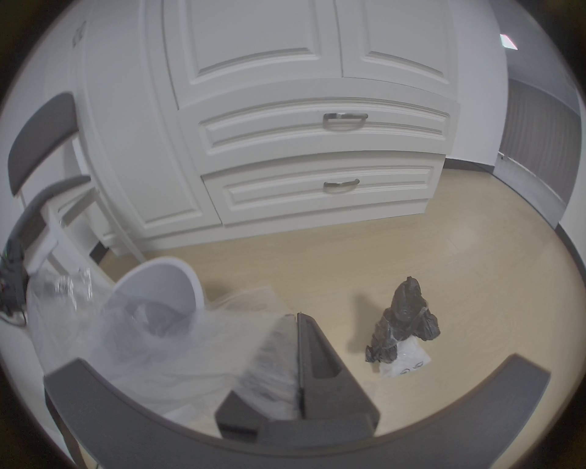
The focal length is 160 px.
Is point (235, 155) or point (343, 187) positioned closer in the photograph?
point (235, 155)

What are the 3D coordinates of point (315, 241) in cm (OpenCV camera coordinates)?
(7.4, 2.1, 51.6)

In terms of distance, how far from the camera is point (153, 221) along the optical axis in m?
0.481

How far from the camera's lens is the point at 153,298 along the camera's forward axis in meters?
0.201

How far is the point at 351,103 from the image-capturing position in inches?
11.29

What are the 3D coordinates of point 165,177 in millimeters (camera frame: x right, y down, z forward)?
(-383, -174, 379)

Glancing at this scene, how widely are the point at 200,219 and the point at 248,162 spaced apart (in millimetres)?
268

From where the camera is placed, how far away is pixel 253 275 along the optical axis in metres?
0.448

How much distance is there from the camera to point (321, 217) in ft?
1.760

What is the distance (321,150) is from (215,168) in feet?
0.911

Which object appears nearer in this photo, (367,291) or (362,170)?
(367,291)

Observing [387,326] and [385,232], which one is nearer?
[387,326]

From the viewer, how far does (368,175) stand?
1.394 ft

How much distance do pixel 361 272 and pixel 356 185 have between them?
256mm

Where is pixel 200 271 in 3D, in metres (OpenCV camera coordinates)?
(-0.312, 0.121, 0.479)

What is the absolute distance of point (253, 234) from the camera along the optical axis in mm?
568

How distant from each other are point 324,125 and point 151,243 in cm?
79.9

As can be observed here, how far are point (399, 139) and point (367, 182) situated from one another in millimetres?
156

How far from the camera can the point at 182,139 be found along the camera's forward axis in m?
0.318

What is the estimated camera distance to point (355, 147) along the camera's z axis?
14.10 inches

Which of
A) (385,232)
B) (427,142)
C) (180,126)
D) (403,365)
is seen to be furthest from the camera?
(385,232)

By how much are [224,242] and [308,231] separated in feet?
1.043

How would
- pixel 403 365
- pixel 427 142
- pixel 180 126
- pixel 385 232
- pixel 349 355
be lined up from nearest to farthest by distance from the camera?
pixel 403 365, pixel 349 355, pixel 180 126, pixel 427 142, pixel 385 232
